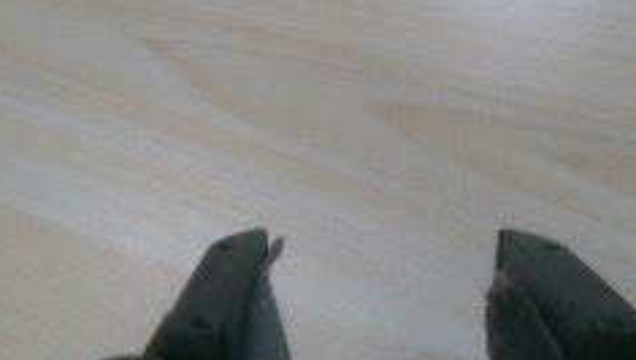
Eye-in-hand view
Where along the depth axis is the spot at pixel x=182, y=47, counting from the camera in inches?
around 7.0 in
I'd like the distance from the camera to the spot at pixel x=423, y=263. I need it in inches.
around 5.2 in
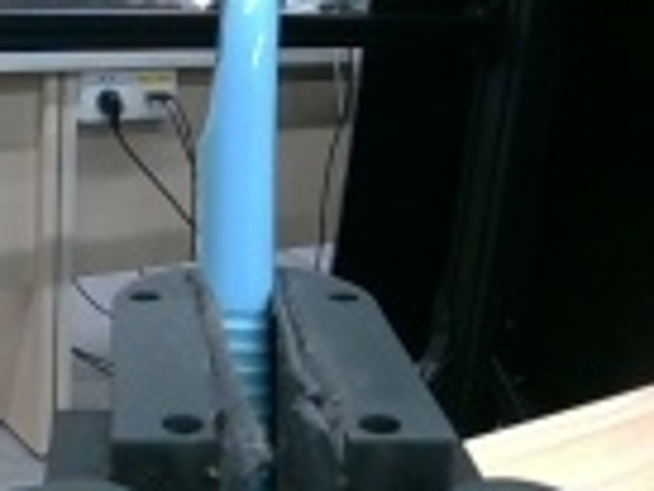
Where along the depth axis is the spot at pixel x=365, y=202, counting from the camera in inches?
around 58.7 in
I'd like the distance from the camera to the spot at pixel x=446, y=235. I need it in inches.
around 61.7 in
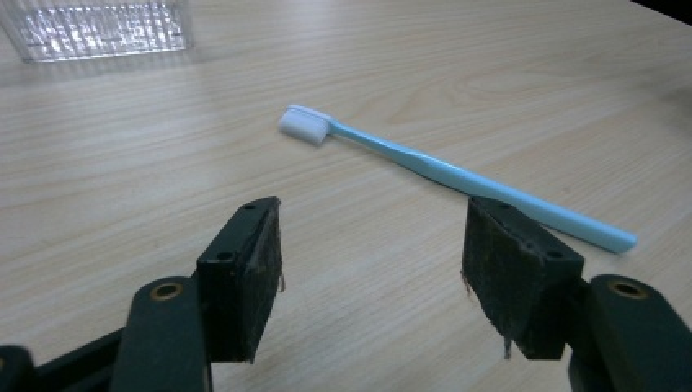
Where along the depth axis is the spot at pixel x=170, y=138, counting from the camera in inches?
around 7.0 in
I'd like the distance from the camera to the spot at pixel x=219, y=72. I need it in inches.
around 8.7 in
